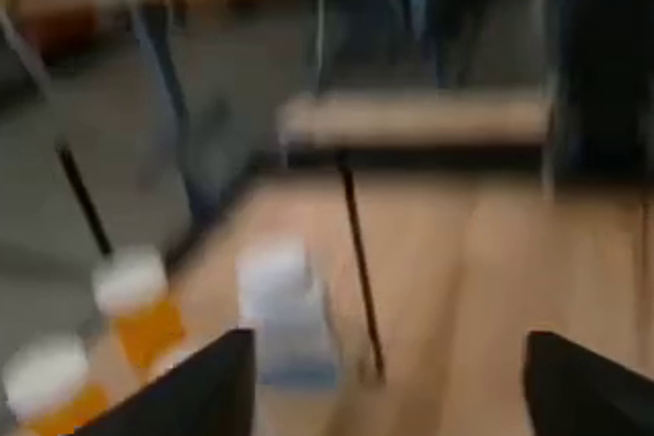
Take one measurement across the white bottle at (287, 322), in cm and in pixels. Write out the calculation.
Actual span: about 8.9 cm
Edges: (270, 244), (301, 387)
Span in pixels = sqrt((301 - 270)^2 + (387 - 244)^2) = 146 px
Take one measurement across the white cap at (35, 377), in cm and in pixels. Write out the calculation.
Actual span: about 4.3 cm
Edges: (4, 388), (86, 361)
Span in pixels = sqrt((86 - 4)^2 + (388 - 361)^2) = 86 px
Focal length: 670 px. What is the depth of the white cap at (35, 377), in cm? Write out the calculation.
Distance from the camera = focal length * actual span / span in pixels = 670 * 4.3 / 86 = 33.5 cm
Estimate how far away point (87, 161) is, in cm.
316.9
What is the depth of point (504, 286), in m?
0.518
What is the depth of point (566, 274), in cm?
51.5
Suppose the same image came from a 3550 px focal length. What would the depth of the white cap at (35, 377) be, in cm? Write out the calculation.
Distance from the camera = focal length * actual span / span in pixels = 3550 * 4.3 / 86 = 177.5 cm
